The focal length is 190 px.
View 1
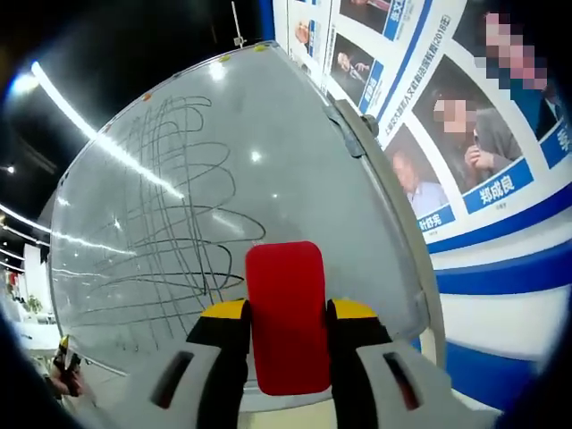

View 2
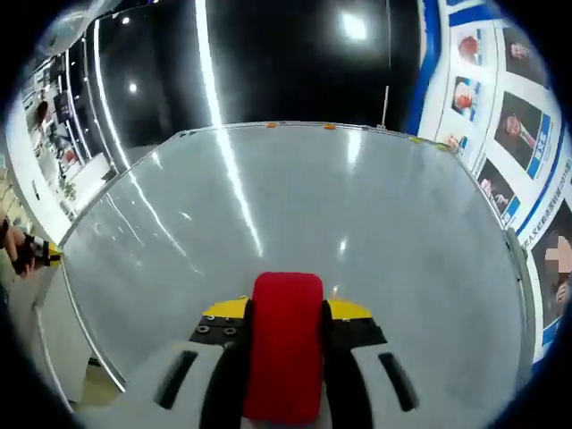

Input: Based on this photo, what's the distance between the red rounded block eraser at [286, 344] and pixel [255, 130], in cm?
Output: about 45.6 centimeters
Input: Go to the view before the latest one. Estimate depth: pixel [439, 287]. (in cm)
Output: about 31.6 centimeters
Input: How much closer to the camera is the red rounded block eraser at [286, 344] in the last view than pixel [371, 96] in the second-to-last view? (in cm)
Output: 28.4 centimeters
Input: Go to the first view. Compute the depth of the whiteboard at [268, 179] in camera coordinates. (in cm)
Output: about 19.7 centimeters
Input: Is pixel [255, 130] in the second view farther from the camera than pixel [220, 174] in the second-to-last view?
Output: yes
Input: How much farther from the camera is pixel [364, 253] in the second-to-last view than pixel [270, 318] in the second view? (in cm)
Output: 7.4 centimeters
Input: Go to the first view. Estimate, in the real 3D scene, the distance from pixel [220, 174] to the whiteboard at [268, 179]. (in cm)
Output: about 5.8 centimeters
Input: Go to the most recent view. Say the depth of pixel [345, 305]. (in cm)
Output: about 9.3 centimeters
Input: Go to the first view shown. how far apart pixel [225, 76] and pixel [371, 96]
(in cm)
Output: about 34.5 centimeters
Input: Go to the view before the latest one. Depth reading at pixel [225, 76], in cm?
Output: about 26.8 centimeters
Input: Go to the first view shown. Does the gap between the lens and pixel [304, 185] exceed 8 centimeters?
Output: yes
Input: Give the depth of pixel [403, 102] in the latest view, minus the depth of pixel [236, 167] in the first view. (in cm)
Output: 106.4 centimeters
